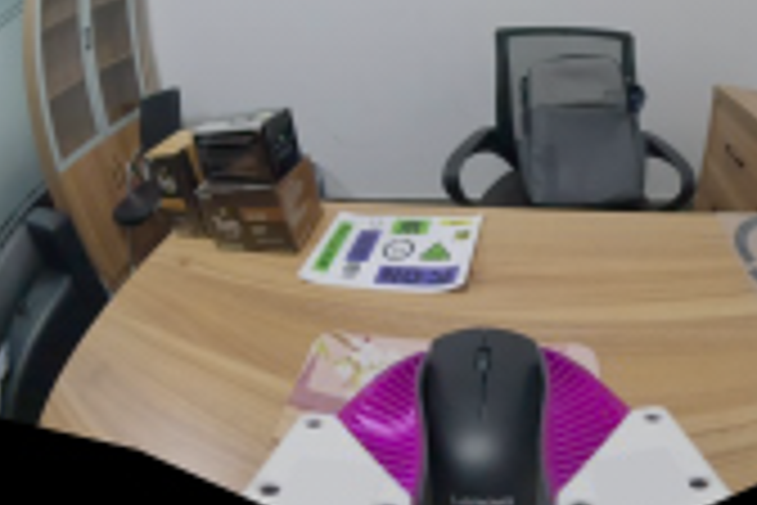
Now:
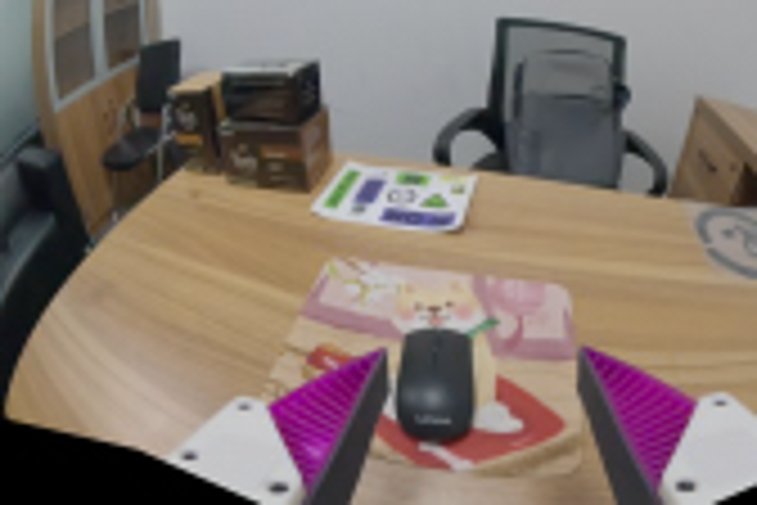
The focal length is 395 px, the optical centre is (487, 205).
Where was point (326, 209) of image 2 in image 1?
[315, 273]
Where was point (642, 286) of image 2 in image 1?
[681, 331]
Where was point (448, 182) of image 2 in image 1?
[450, 226]
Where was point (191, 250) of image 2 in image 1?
[180, 327]
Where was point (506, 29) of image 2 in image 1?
[506, 40]
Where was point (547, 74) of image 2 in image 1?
[555, 83]
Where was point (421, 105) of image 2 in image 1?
[430, 130]
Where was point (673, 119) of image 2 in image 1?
[692, 113]
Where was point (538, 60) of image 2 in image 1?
[543, 70]
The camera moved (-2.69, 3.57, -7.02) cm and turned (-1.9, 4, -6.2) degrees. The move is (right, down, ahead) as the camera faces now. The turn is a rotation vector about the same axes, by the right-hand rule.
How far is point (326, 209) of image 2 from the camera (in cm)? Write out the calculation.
In image 1: (315, 273)
Lens distortion: too large to triangulate
Estimated depth ≈ 48.2 cm
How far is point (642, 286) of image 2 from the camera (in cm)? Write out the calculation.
In image 1: (681, 331)
Lens distortion: too large to triangulate
Estimated depth ≈ 41.4 cm
